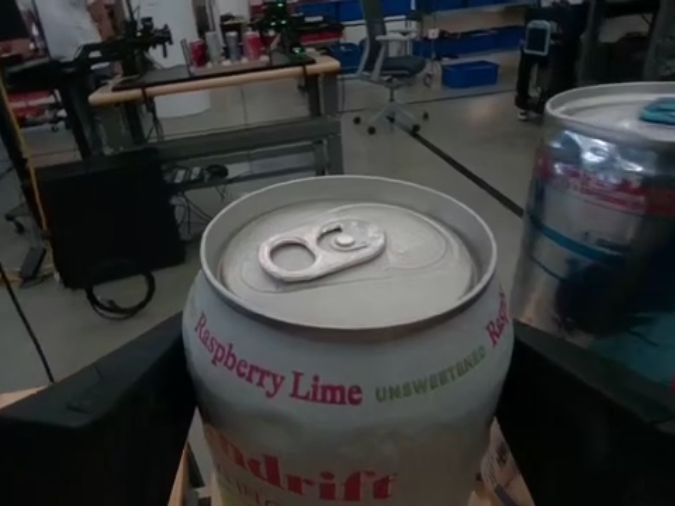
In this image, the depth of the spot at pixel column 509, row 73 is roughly 4726 millimeters.
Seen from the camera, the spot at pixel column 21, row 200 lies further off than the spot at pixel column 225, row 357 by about 2992 millimeters.
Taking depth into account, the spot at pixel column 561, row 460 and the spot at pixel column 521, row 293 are 49 millimeters apart.
